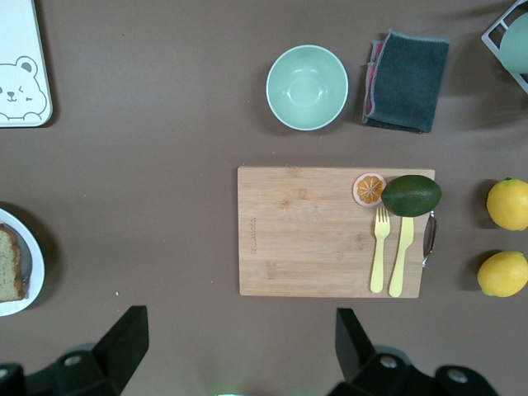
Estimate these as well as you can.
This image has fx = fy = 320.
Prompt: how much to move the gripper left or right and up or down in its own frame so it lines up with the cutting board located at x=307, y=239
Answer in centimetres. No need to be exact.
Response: Move the gripper 9cm to the right and 6cm down.

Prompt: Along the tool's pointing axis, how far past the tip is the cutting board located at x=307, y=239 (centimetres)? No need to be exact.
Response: About 40cm along the axis.

